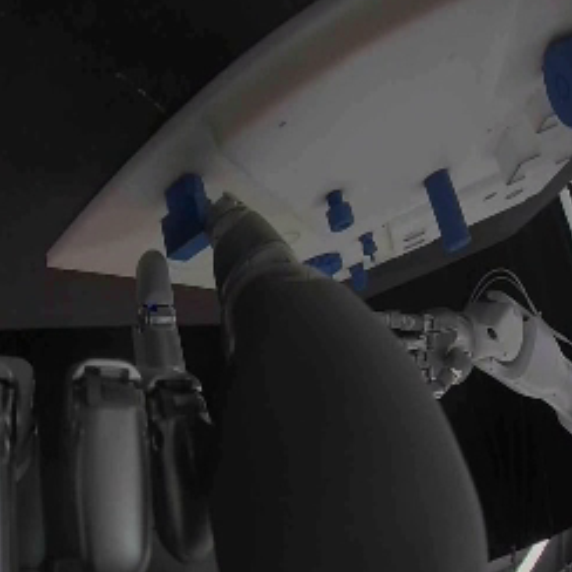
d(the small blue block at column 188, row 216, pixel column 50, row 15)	7.9 centimetres.
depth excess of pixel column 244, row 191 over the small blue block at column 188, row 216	3.6 centimetres.
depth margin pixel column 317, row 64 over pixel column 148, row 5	2.0 centimetres.
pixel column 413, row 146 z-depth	14.7 centimetres.
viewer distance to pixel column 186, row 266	21.5 centimetres.
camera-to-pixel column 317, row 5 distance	9.2 centimetres.
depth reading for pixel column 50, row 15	5.8 centimetres.
